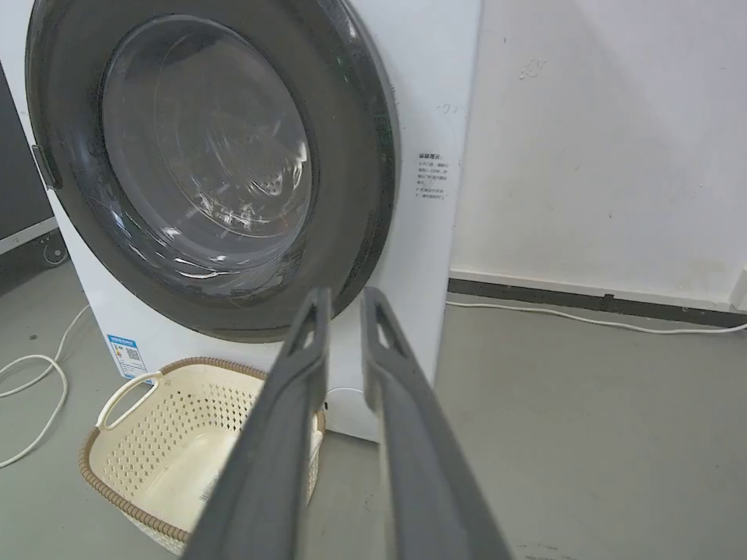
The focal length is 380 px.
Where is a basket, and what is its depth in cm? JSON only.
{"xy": [153, 456], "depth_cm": 60.8}
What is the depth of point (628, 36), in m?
0.684
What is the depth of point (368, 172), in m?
0.369
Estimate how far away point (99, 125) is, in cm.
49.7
